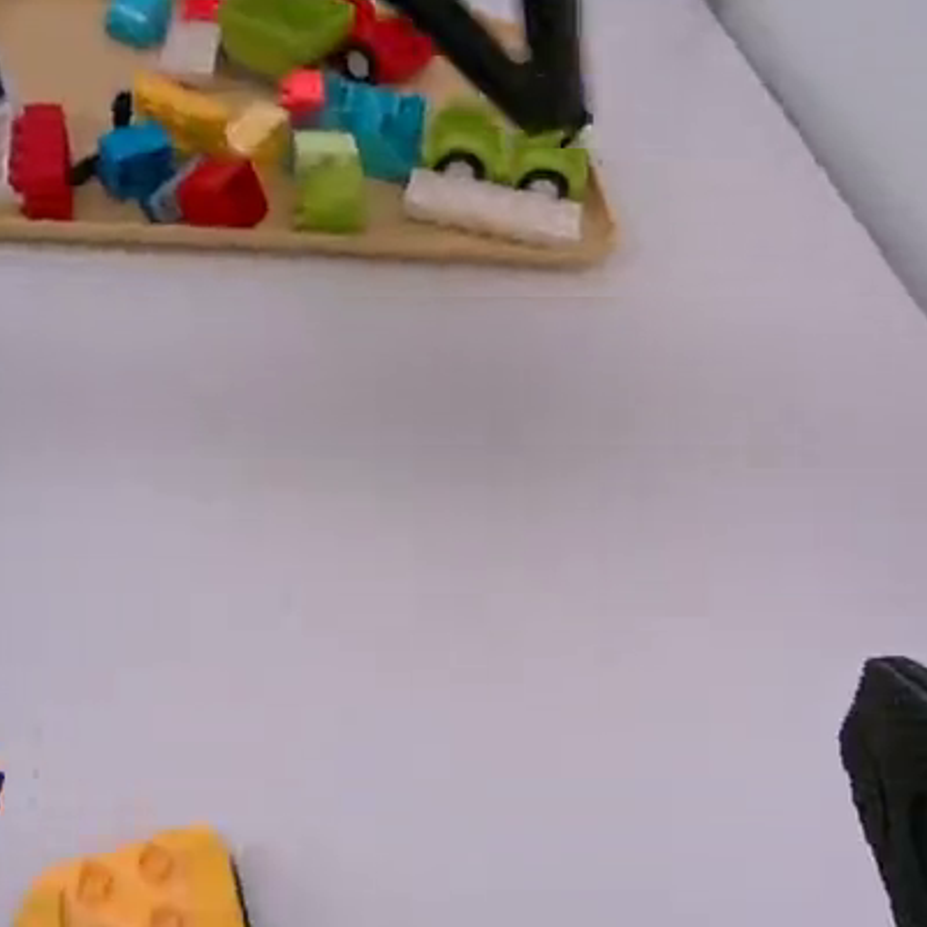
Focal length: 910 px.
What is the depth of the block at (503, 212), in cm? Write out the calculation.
Real span: about 9.6 cm
Edges: (407, 191), (581, 229)
Span in the image = sqrt((581 - 407)^2 + (229 - 191)^2) = 178 px
Distance = focal length * real span / span in the image = 910 * 9.6 / 178 = 49.1 cm
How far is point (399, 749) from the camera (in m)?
0.301
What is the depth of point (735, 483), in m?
0.404
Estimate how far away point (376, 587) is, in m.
0.342
